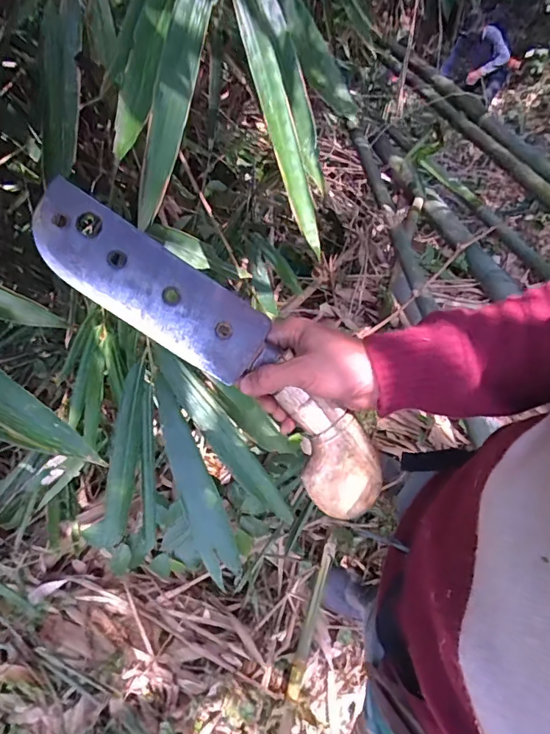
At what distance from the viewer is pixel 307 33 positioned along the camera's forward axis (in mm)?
596

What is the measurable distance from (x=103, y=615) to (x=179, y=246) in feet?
3.10

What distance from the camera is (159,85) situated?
0.53 metres

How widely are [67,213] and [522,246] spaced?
193.6cm

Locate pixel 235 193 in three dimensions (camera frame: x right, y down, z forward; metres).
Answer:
(-0.141, -0.623, 1.766)

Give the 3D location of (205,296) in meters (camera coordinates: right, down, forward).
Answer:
(-0.059, -0.060, 0.419)

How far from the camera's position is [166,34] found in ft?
1.75

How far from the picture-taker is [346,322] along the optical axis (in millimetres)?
1638

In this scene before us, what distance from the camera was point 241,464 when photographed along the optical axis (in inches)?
31.86

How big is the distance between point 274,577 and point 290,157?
3.270 ft

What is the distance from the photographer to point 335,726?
1.06 meters

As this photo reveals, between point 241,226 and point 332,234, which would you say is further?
point 332,234

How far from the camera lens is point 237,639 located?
43.62 inches

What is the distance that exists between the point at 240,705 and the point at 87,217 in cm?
103.5

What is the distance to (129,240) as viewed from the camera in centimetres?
40.5

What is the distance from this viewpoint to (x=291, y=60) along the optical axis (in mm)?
556

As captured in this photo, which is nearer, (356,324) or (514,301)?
(514,301)

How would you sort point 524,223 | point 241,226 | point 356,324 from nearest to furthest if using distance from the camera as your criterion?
point 241,226, point 356,324, point 524,223

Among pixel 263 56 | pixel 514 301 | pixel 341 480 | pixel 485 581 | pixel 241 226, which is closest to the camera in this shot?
pixel 485 581

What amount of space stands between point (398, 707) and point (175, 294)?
0.39 m

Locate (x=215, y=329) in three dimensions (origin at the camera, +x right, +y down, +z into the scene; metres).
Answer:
(-0.051, -0.033, 0.422)

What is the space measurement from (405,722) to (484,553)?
20.6 centimetres

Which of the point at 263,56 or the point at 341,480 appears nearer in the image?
the point at 341,480
